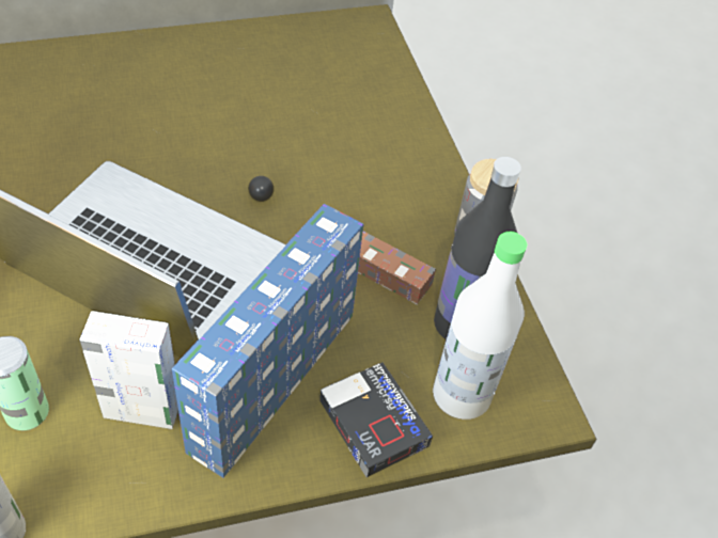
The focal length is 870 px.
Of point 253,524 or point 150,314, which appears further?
point 253,524

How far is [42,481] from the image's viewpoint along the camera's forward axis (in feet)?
3.32

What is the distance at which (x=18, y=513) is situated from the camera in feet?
3.10

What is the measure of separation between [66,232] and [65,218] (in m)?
0.29

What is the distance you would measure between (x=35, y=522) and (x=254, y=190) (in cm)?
55.5

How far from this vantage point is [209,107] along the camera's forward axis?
1445 millimetres

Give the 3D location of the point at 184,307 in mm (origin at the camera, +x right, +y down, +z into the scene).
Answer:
(-199, 44, 983)

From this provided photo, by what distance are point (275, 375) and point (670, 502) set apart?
141.7 cm

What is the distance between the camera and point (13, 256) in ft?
3.81

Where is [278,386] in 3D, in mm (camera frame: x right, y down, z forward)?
(-98, 143, 1053)

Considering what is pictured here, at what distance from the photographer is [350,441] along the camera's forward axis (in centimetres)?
105.2

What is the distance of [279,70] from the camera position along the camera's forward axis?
1517mm

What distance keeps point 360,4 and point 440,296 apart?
29.06 inches

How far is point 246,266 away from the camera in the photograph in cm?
122.3

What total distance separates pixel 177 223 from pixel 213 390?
436mm

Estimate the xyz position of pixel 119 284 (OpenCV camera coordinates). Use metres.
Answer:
(-0.286, 0.018, 1.026)

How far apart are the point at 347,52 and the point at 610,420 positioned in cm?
119.9

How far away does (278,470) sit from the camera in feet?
3.43

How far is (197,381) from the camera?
0.89 meters
